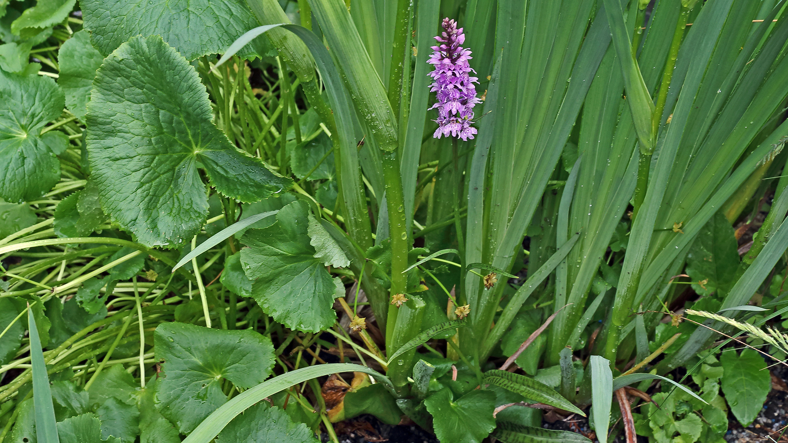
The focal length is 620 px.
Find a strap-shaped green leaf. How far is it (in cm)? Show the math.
Location: (529, 389)
Edge pixels: (485, 372), (585, 414)
Size in the image = √((585 - 485)² + (414 - 372)²) = 108 px
Physical size ≈ 7.6 cm
Distance from the camera = focal length × physical size / size in the image = 620 × 7.6 / 108 = 43.6 cm
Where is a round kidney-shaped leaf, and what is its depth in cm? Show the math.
Location: (291, 272)
Edge pixels: (270, 225), (314, 331)
Size in the image = √((314 - 270)² + (331 - 225)²) = 115 px
Physical size ≈ 8.1 cm
Distance from the camera = focal length × physical size / size in the image = 620 × 8.1 / 115 = 43.7 cm
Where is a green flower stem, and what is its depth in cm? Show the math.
Location: (399, 250)
Edge pixels: (395, 151), (404, 384)
Size in the image = √((404 - 395)² + (384 - 151)²) = 233 px
Physical size ≈ 16.0 cm
Distance from the camera = focal length × physical size / size in the image = 620 × 16.0 / 233 = 42.6 cm
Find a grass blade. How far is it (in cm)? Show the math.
Location: (40, 389)
Edge pixels: (28, 307), (48, 442)
Size in the image = √((48 - 28)² + (442 - 307)²) = 136 px
Physical size ≈ 7.7 cm
Distance from the camera = focal length × physical size / size in the image = 620 × 7.7 / 136 = 35.1 cm
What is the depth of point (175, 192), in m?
0.423
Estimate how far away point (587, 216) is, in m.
0.458
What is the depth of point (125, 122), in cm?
41.3
